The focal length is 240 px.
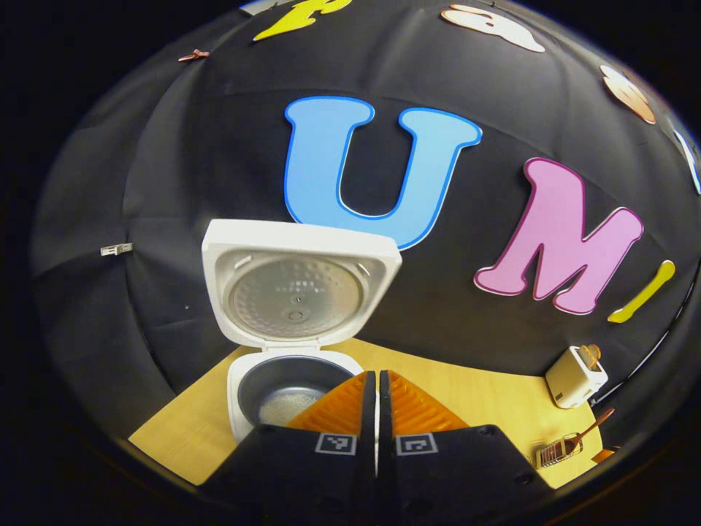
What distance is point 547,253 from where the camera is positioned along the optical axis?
0.320m

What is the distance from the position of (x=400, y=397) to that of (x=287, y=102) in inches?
19.80

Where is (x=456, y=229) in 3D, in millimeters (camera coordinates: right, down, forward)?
(179, -66, 365)

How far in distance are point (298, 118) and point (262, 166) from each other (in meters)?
0.129

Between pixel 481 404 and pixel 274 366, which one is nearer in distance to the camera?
pixel 274 366

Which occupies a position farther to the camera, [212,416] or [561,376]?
[561,376]

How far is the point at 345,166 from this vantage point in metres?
0.367

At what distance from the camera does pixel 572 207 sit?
0.850ft

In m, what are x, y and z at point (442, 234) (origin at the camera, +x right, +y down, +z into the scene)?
(0.157, -0.056, 0.378)

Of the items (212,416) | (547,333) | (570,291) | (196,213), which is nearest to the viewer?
(212,416)

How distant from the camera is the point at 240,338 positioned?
1.079 feet

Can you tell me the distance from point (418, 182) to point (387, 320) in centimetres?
36.0

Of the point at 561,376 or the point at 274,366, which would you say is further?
the point at 561,376

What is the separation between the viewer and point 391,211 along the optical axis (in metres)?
0.382

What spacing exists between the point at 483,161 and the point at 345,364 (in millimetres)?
453

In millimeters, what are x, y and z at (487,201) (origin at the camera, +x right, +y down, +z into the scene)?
(220, -116, 323)

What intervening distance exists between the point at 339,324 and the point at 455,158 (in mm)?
353

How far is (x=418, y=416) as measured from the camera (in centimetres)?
8.1

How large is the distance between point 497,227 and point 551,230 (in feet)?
0.365

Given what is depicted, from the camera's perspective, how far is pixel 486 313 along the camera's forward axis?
43.3 centimetres

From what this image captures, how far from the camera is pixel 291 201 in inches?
16.80

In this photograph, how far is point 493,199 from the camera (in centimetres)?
31.7

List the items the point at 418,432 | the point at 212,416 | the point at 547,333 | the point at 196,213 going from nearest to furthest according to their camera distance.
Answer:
the point at 418,432 → the point at 212,416 → the point at 547,333 → the point at 196,213
